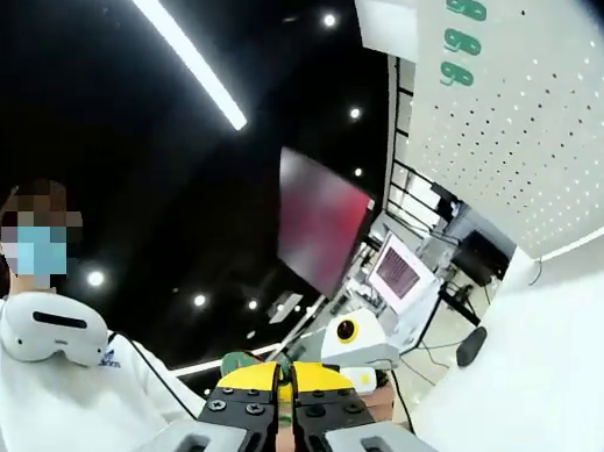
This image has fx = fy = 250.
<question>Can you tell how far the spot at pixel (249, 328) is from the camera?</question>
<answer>5.12 meters</answer>
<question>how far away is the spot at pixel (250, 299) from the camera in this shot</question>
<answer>4.52 meters</answer>
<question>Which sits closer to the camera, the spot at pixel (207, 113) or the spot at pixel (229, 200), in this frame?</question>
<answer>the spot at pixel (207, 113)</answer>
